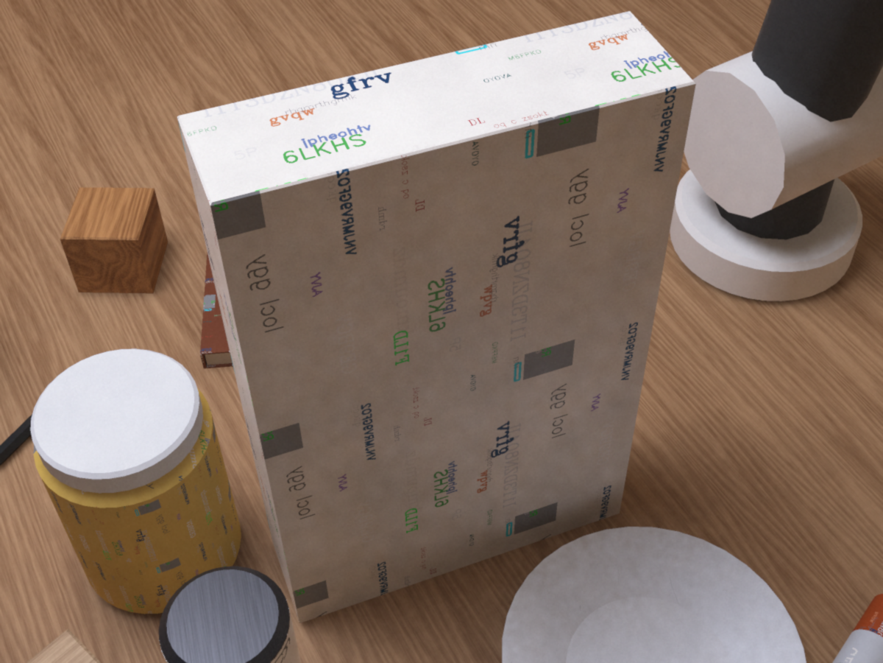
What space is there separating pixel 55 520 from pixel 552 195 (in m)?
0.37

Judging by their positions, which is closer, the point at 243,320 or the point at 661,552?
the point at 243,320

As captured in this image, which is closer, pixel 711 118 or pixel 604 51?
pixel 604 51

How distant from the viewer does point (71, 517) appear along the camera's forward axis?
553mm

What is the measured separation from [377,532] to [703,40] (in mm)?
584

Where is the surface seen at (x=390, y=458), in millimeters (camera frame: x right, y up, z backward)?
(-24, -59, -536)

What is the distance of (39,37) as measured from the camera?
3.249 ft

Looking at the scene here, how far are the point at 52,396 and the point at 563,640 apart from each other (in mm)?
285

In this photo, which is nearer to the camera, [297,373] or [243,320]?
[243,320]

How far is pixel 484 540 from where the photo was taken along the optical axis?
0.62 m

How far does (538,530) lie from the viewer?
0.63 m

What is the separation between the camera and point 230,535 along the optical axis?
61.6 centimetres

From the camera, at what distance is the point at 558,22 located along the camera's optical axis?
0.99 meters

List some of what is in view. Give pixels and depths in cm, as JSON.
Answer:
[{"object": "block", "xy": [115, 240], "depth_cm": 74.2}, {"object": "box", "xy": [442, 295], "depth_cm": 47.0}]

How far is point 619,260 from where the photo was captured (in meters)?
0.50

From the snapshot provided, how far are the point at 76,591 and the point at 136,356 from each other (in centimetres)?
14.7

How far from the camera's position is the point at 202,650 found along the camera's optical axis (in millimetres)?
456

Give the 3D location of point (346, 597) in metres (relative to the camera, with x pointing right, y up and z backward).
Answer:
(-0.050, -0.141, -0.609)
